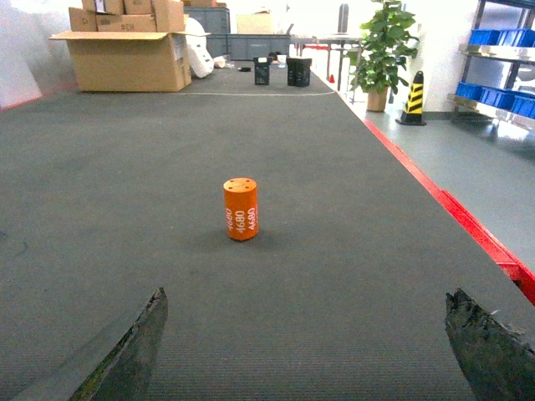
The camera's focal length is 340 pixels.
- How should I move, left or right, to get my gripper in line with the orange cap located at 242,208? Tell me briefly.
- I'm going with left.
- Along the gripper's axis, how far is the orange cap located at 242,208 ahead of the jaws? Use meters. Tell me briefly.
- 0.304 metres or so.
